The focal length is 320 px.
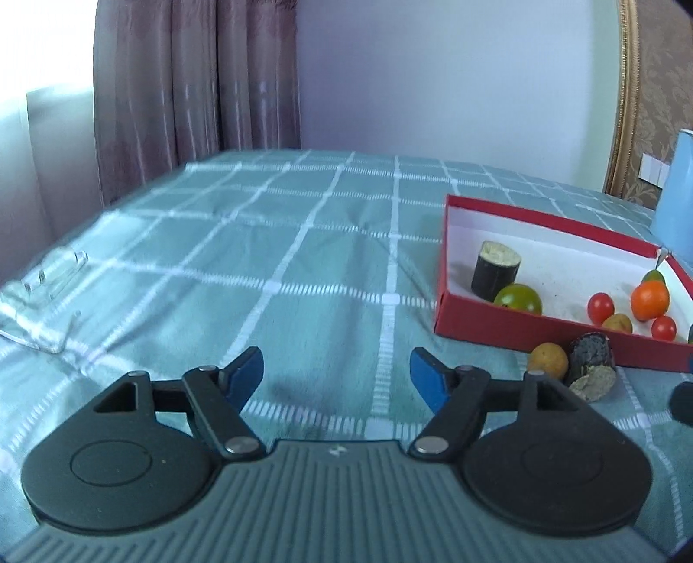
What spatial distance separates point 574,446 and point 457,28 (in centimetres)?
122.5

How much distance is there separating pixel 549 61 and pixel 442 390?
3.919 ft

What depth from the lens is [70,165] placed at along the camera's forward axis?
56.6cm

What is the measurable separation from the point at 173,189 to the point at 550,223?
517 mm

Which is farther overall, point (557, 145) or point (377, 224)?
point (557, 145)

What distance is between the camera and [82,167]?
1.861ft

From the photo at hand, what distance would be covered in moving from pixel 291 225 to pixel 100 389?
9.28 inches

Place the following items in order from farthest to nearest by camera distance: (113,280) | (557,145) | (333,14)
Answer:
(333,14) > (557,145) > (113,280)

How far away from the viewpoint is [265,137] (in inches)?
45.18

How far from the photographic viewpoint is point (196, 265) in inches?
10.27

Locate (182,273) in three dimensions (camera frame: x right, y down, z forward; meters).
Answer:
(-0.131, -0.002, 0.250)

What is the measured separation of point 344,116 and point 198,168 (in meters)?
0.804

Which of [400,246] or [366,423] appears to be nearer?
[366,423]

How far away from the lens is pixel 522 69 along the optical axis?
2.600 ft

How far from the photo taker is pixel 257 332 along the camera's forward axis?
0.646ft

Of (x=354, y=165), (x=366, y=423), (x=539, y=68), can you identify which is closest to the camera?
(x=366, y=423)

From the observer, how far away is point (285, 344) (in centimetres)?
19.0

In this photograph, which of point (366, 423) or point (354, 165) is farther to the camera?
point (354, 165)

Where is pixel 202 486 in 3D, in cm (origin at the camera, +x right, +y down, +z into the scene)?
(-2.5, 4.0, 4.7)

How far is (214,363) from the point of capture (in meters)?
0.173

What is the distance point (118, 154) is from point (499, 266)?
0.840m

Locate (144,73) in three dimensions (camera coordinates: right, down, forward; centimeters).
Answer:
(-51.5, -53.8, 62.1)

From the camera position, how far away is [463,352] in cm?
18.5
